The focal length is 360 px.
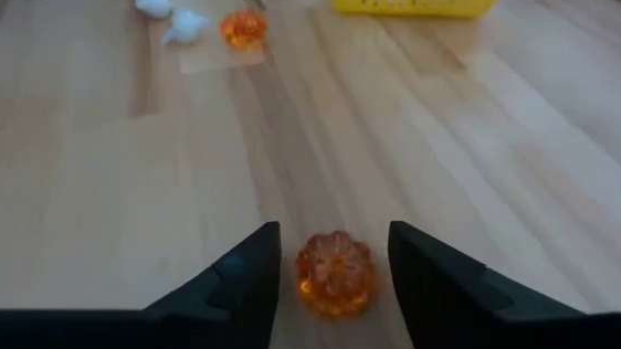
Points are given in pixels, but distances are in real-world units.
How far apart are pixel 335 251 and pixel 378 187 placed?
32 millimetres

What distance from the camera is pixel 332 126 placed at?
5.83 inches

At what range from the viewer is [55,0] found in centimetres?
21.0

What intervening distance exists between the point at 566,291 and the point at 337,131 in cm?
9.1

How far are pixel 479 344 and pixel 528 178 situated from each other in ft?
0.307

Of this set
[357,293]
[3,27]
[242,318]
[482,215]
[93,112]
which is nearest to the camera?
[242,318]

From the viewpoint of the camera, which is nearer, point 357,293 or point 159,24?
point 357,293

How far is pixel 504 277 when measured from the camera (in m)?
0.071

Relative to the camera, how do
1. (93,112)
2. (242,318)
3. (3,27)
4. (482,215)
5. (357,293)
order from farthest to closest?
(3,27) > (93,112) > (482,215) > (357,293) > (242,318)

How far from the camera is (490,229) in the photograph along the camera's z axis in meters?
0.120

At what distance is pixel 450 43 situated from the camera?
0.641 ft

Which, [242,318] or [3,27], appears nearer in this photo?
[242,318]

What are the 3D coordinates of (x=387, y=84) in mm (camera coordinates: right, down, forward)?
(36, -42, 169)

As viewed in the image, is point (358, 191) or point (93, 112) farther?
point (93, 112)

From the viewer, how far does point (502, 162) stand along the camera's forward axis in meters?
0.139

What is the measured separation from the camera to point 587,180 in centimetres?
13.6

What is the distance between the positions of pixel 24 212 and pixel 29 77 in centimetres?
8.2

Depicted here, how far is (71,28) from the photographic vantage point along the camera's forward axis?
19.0cm

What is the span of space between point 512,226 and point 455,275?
62mm

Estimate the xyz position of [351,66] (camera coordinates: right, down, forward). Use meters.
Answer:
(0.020, -0.053, 0.177)

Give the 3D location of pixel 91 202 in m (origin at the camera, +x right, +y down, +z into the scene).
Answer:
(-0.074, 0.010, 0.119)

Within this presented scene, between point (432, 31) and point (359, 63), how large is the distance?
0.183ft

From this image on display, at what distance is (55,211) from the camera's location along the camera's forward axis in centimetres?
11.6
